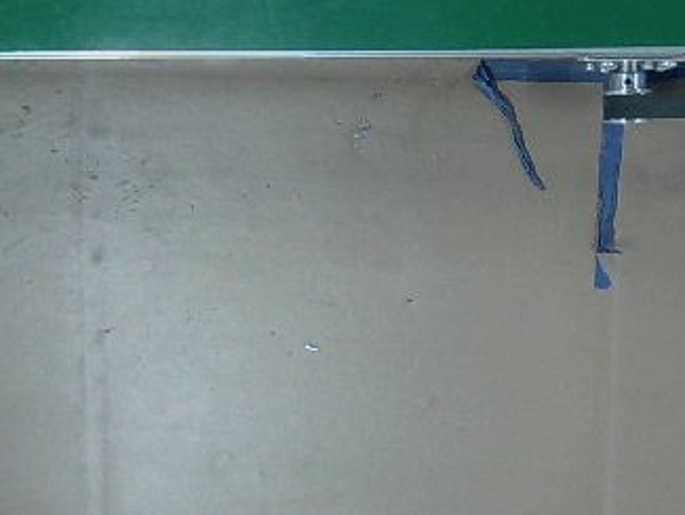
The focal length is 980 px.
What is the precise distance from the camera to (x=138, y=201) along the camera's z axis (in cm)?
48.5

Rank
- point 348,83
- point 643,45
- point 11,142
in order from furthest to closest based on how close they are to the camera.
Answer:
point 11,142 → point 348,83 → point 643,45

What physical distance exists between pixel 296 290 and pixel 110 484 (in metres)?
0.135

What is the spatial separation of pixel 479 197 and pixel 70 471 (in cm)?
24.3

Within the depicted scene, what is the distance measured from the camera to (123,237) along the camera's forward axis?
489mm

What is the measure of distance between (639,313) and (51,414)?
290 mm

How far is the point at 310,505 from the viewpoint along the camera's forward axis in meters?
0.490

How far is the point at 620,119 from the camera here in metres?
0.401

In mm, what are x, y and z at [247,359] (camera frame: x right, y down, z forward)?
(-45, 49, 486)

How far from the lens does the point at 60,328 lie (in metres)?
0.499

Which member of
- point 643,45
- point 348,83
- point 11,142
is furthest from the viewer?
point 11,142

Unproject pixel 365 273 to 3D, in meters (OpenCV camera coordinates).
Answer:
(0.011, 0.008, 0.471)

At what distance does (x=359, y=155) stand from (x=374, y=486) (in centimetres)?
16.1

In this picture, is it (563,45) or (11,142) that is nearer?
(563,45)

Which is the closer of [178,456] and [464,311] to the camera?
[464,311]

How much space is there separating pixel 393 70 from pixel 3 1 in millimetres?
165

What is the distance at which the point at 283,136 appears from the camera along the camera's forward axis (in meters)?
0.470

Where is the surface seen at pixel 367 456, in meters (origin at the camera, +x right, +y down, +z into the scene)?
(0.013, 0.097, 0.482)

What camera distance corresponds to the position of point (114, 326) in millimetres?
495

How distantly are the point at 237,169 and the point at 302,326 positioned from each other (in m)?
0.081

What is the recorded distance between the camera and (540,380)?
0.464m

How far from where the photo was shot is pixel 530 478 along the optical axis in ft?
1.542
